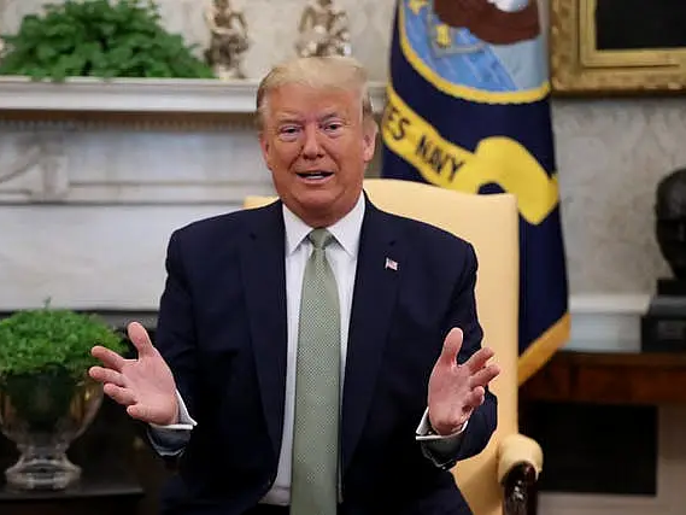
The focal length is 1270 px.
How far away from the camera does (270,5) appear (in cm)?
399

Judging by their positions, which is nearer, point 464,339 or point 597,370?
point 464,339

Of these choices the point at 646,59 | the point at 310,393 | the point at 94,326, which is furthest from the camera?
the point at 646,59

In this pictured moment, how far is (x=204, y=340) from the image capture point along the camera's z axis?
7.35ft

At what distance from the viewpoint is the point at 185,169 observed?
3962mm

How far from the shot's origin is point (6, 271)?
3902mm

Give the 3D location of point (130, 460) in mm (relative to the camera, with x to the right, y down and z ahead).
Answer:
(-643, 614, 3829)

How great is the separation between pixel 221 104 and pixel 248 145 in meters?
0.24

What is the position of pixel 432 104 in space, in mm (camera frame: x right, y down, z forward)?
(257, -441, 3654)

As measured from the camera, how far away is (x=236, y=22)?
397 centimetres

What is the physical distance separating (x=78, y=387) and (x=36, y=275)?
975 millimetres

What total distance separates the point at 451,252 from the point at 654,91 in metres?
1.86

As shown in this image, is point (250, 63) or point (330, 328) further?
point (250, 63)

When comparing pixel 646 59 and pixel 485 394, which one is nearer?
pixel 485 394

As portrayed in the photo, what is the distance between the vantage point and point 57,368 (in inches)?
117

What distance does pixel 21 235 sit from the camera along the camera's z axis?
390 cm

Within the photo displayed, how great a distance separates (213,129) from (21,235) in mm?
680

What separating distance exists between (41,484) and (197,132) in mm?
1334

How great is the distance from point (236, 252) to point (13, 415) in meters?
1.00

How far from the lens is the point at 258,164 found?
398 centimetres

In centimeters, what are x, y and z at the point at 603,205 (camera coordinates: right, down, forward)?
(84, -17, 408)

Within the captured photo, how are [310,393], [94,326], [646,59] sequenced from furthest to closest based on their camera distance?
[646,59]
[94,326]
[310,393]

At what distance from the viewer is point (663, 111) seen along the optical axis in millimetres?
4054
